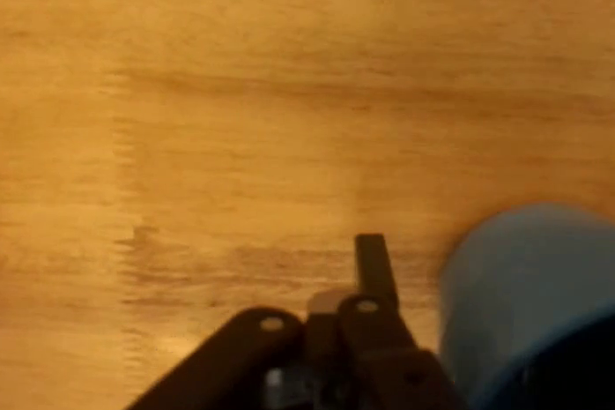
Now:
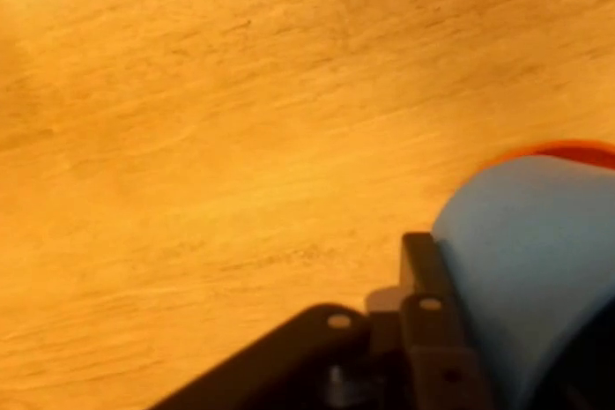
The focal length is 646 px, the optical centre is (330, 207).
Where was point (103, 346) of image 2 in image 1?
out of view
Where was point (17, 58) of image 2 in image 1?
out of view
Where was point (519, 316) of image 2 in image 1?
on the gripper
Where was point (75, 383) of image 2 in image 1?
out of view
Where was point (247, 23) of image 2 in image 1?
out of view
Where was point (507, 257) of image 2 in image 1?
moved
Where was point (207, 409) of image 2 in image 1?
on the gripper
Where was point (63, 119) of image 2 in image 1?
out of view
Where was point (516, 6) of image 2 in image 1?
out of view
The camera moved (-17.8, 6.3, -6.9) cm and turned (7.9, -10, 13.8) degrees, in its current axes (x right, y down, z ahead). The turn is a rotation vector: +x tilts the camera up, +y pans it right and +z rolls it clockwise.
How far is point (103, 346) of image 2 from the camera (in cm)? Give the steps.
In image 1: out of view, so can't triangulate
Estimated depth ≈ 32.4 cm
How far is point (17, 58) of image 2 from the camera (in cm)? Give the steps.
In image 1: out of view, so can't triangulate
Estimated depth ≈ 30.2 cm
